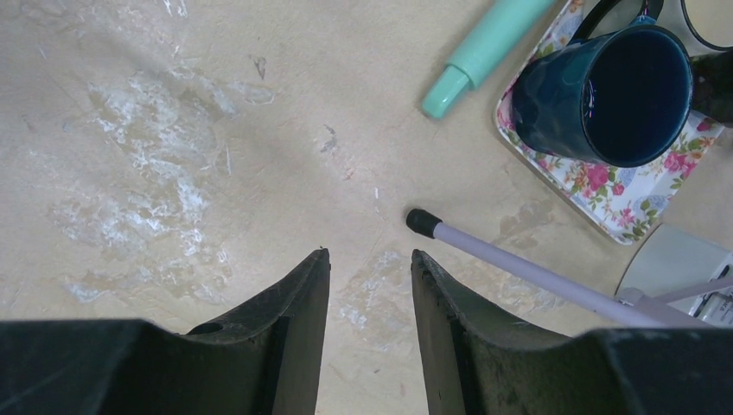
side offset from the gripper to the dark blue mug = right by 0.19 m
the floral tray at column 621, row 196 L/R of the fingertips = right
